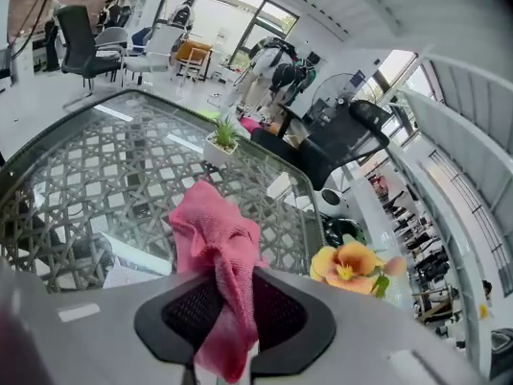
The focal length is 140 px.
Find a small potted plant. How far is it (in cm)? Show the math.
Position in the image: (221, 143)
Edge pixels: (210, 163), (230, 125)
Size in the image = sqrt((230 - 210)^2 + (163 - 125)^2) = 43 px
Physical size: about 7.9 cm
Depth = focal length * physical size / size in the image = 140 * 7.9 / 43 = 25.7 cm
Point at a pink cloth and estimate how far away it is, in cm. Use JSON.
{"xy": [213, 235], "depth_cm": 10.5}
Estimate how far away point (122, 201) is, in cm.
16.9
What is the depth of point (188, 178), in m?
0.246
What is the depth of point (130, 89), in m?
0.294
